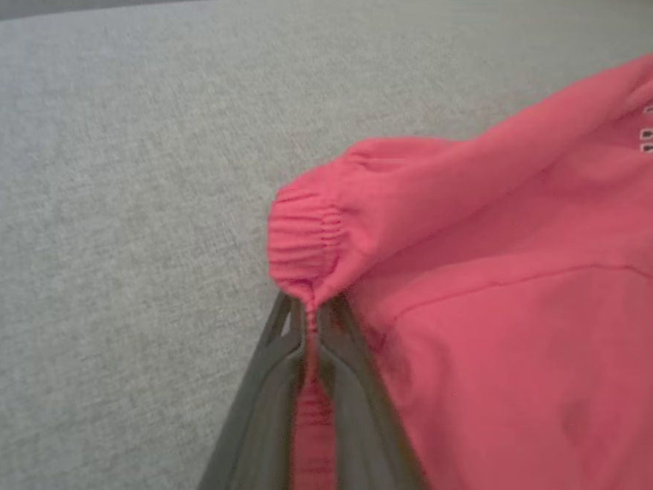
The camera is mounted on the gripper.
Prompt: Hey, which is nearer the camera, point (x=24, y=91) or point (x=412, y=43)?
Response: Point (x=24, y=91).

Prompt: Tell me which of point (x=624, y=68) and point (x=292, y=349) sits nearer to the lens.
Response: Point (x=292, y=349).

Prompt: camera to point (x=177, y=130) distance pls
Answer in centimeters.
Response: Approx. 14.1 cm.

Prompt: Please tell me the depth of point (x=72, y=43) as seen from the camera. Answer in centimeters.
Response: Approx. 16.5 cm.

Prompt: Between point (x=24, y=91) and point (x=624, y=68), how far is it, in centimeters?
Response: Approx. 25.5 cm.

Prompt: Measure the straight-line distance from point (x=177, y=130) to point (x=201, y=11). Answer in centimeters.
Response: Approx. 10.4 cm.

